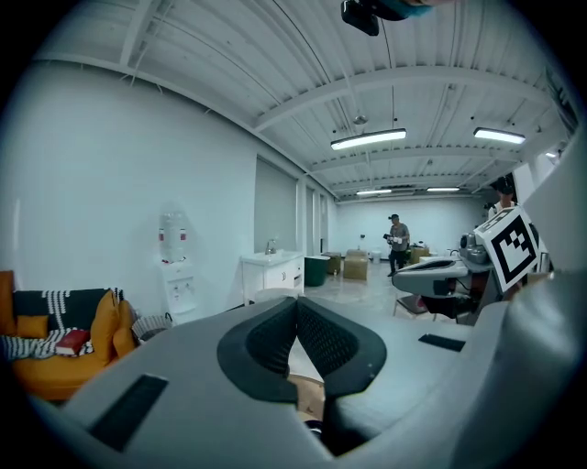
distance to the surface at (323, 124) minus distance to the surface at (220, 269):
0.39 metres
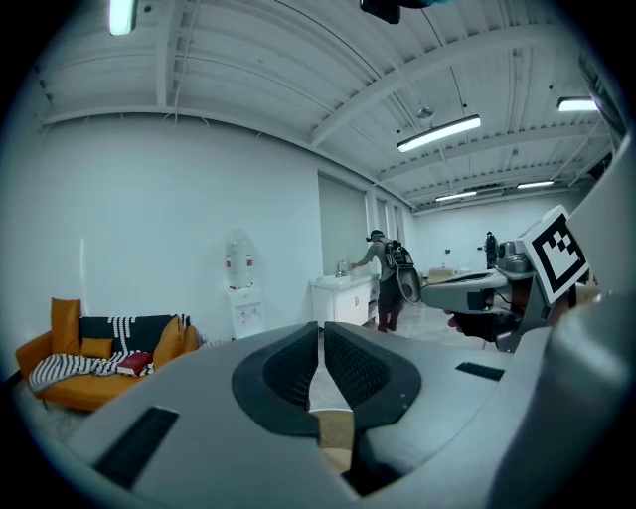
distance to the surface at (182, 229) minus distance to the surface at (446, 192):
-2.35 metres
